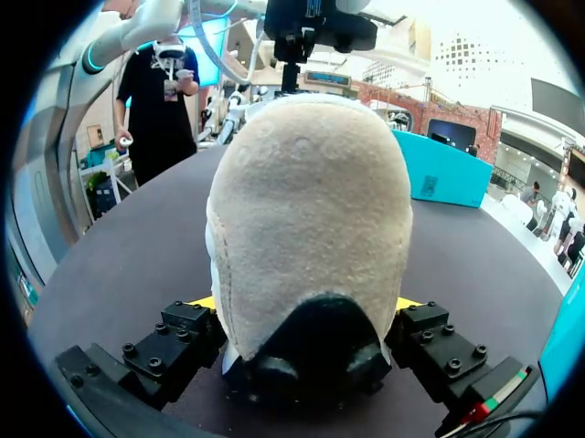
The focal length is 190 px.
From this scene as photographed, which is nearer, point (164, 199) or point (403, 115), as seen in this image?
point (164, 199)

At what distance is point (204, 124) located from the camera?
345.4 cm

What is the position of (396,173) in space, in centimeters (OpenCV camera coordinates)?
(3.0, -1.7, 5.7)

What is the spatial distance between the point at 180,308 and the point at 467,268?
30.2cm

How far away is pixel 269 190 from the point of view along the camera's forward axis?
54 millimetres

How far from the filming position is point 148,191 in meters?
0.317

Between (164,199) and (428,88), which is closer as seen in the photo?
(164,199)

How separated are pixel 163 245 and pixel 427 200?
1.643 ft

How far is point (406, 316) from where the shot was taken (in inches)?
2.90

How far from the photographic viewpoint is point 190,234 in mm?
208

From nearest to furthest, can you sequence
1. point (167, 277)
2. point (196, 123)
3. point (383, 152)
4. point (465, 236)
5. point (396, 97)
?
point (383, 152), point (167, 277), point (465, 236), point (196, 123), point (396, 97)

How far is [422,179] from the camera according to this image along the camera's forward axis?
355mm

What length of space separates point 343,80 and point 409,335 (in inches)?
288.33

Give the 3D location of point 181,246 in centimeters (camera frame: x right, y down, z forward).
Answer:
(-14.4, 2.6, 18.8)

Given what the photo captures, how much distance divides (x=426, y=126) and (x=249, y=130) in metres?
6.703

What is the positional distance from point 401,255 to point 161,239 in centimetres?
25.3

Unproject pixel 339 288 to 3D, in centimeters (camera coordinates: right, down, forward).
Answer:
(1.0, 1.9, 5.5)

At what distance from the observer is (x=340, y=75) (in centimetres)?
515.0

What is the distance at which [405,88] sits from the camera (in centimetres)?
439.3

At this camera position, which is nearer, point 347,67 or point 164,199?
point 164,199

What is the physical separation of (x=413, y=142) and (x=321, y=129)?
41.4cm

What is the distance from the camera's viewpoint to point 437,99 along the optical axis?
12.857ft

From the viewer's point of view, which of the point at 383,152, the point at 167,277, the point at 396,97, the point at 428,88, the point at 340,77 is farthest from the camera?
the point at 340,77
